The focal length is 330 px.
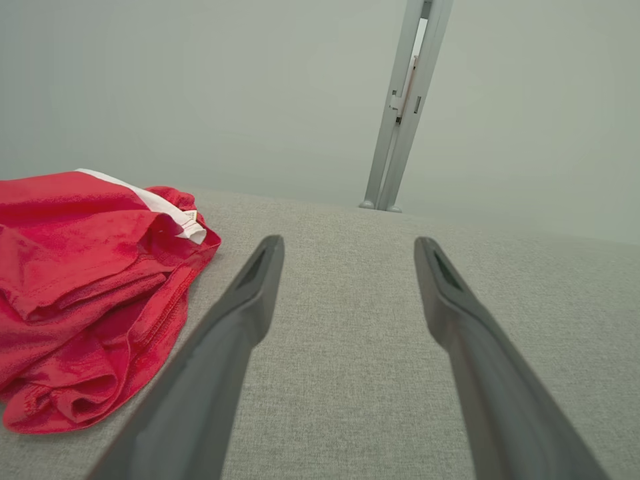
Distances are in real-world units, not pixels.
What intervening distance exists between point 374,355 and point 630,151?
901mm

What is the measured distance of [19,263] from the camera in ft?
0.649

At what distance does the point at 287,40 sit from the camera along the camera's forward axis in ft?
2.042

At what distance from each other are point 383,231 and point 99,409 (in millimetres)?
330

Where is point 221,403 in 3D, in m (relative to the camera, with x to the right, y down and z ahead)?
(-0.020, 0.033, 0.068)

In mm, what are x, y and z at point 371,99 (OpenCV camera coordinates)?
(110, -300, 679)

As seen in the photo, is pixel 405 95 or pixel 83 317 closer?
pixel 83 317

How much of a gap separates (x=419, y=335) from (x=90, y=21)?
787mm

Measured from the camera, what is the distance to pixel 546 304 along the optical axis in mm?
335

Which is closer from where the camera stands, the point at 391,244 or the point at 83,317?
the point at 83,317

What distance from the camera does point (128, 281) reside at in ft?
0.754

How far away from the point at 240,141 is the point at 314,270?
0.499m

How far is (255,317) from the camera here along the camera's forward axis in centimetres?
8.3

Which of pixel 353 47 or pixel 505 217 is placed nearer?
pixel 353 47

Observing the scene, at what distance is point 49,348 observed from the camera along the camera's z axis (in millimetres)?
193

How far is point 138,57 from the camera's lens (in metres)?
0.639

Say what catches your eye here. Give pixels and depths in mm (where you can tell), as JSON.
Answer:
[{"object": "small label", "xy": [191, 216], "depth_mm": 298}, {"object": "white band", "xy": [162, 205]}, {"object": "grey fabric bench", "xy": [579, 321], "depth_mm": 321}, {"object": "slim grey post", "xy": [401, 114], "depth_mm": 693}, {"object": "pale wall", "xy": [179, 86], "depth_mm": 668}, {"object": "red garment", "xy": [32, 287], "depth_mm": 194}]

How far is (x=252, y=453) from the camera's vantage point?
0.645 ft
